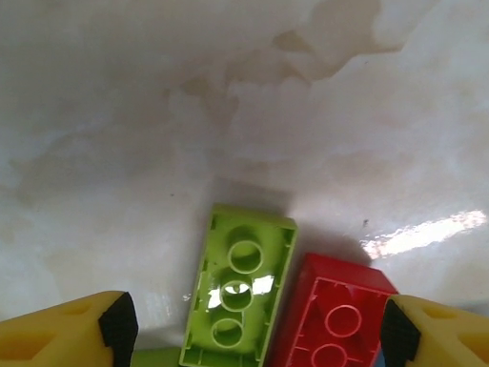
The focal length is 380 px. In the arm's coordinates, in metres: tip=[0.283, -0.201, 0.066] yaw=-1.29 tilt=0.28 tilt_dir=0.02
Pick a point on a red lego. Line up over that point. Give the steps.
Red lego: pixel (325, 347)
Spot straight below the gripper: (249, 247)
Gap right in the picture ≈ 0.028 m
Gap up in the picture ≈ -0.037 m
Picture right, in the arm's axes = (cos(yaw), sin(yaw)) = (cos(-1.29), sin(-1.29)) = (0.277, -0.961)
Picture up, in the arm's axes = (-sin(yaw), cos(yaw)) = (0.961, 0.277)
Move = gap right × picture right + gap up × picture up = 0.028 × (0.277, -0.961) + (-0.037) × (0.961, 0.277) = (-0.028, -0.037) m
Target = tip + move = (0.283, -0.201) + (-0.028, -0.037) = (0.255, -0.238) m
Distance to move = √((-0.028)² + (-0.037)²) = 0.046 m
Lined up already (within 0.02 m)? 0.046 ≥ 0.02, so no
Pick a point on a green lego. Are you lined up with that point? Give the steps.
Green lego: pixel (245, 261)
Spot straight below the gripper: (249, 247)
Gap right in the picture ≈ -0.001 m
Gap up in the picture ≈ -0.006 m
Picture right, in the arm's axes = (cos(yaw), sin(yaw)) = (cos(-1.29), sin(-1.29)) = (0.277, -0.961)
Picture up, in the arm's axes = (-sin(yaw), cos(yaw)) = (0.961, 0.277)
Move = gap right × picture right + gap up × picture up = -0.001 × (0.277, -0.961) + (-0.006) × (0.961, 0.277) = (-0.006, -0.001) m
Target = tip + move = (0.283, -0.201) + (-0.006, -0.001) = (0.277, -0.202) m
Distance to move = √((-0.006)² + (-0.001)²) = 0.006 m
Lined up (within 0.02 m)? 0.006 < 0.02, so yes
